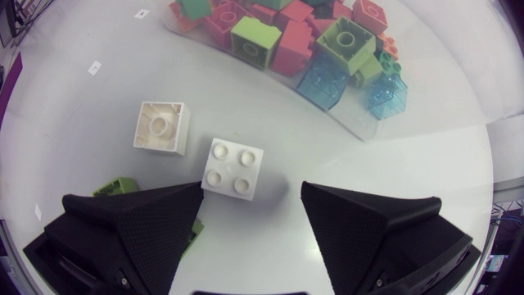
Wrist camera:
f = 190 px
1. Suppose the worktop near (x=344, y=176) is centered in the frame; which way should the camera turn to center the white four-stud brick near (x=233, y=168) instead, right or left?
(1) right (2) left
(2)
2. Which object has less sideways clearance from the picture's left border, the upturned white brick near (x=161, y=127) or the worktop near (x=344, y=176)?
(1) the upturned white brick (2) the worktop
(1)
